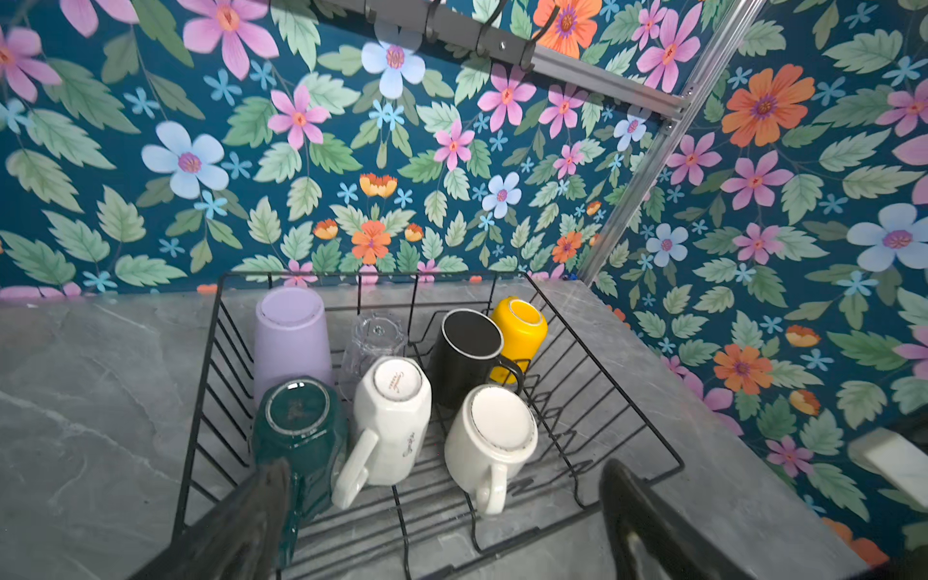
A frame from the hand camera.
Which of the glossy black mug at column 469, row 345 and the dark green mug at column 301, row 424 has the smaller distance to the fingertips?
=> dark green mug
From where this photo was taken, how far away is the dish rack at column 413, row 530 (cm)? Digits only.
=> 33.6
how much do i slide the jaws over and up or down so they're lined up on the dish rack at column 413, row 530
Measure in cm.
=> left: 3.0 / down: 26.8
Operator check: the white mug at column 491, row 442 left or right of TCP?
=> right
Are the gripper fingertips closer than 18 centimeters to the lilac tumbler at column 291, row 331?
=> No.
Suppose you drive the end effector forward by 6 centimeters. Would you still come up short of the white mug at column 491, row 442?
=> Yes.
